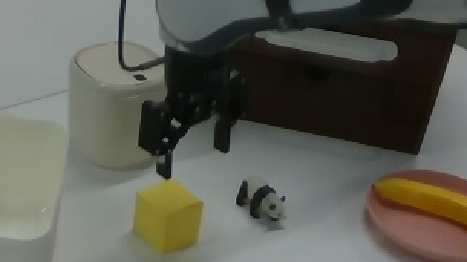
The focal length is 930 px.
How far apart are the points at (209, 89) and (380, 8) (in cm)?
31.6
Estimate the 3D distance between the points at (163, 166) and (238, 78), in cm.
13.5
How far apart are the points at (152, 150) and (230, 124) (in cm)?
11.9
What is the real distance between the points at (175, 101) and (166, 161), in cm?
7.7
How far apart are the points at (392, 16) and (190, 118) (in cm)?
35.2
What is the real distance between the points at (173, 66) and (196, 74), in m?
0.028
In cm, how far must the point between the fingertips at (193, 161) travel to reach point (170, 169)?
4.9
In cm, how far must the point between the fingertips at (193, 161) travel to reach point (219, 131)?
5.0
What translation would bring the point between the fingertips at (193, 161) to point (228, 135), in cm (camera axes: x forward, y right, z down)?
0.2, 4.3, -3.1
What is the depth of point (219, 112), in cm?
108.8
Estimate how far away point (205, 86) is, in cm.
102.7
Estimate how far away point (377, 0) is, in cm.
73.3
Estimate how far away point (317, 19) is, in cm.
77.2
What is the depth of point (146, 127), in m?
1.052
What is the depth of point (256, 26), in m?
0.813
